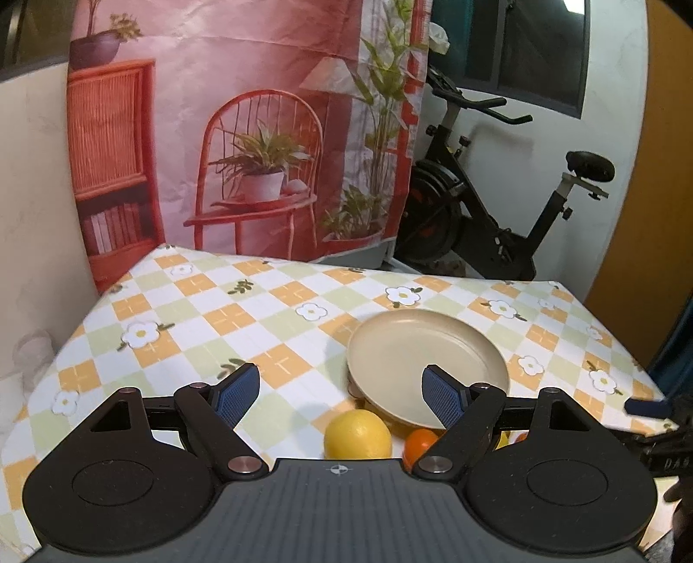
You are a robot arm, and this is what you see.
What is the Euclidean distance between the small orange @ x=420, y=441 and the exercise bike @ x=505, y=253? Answer in mm. Tell me briefly.
Answer: Just about 1173 mm.
For this image, determine the depth of the small orange @ x=420, y=441. Answer in mm. Tell me briefly.
Answer: That's 257 mm.
If I'm looking through this camera, how far away is the lemon @ x=357, y=435? Answer in mm. Tell me briefly.
Answer: 235 mm from the camera.
In this photo, does the surface at x=590, y=200 lie less than 3000 mm from the point the shot was taken from? Yes or no?
Answer: Yes.
In terms of distance to the camera, which is greater: the printed pink backdrop @ x=243, y=130 or the exercise bike @ x=505, y=253? Tell me briefly.
Answer: The exercise bike, by depth.
Give the 3D distance separating the surface at x=243, y=133 and the lemon @ x=357, y=435. Answer in mm. Tell me briefly.
Answer: I get 810 mm.
Which is closest to the camera between the surface at x=228, y=323 and the surface at x=292, y=38? Tell me briefly.
Answer: the surface at x=228, y=323
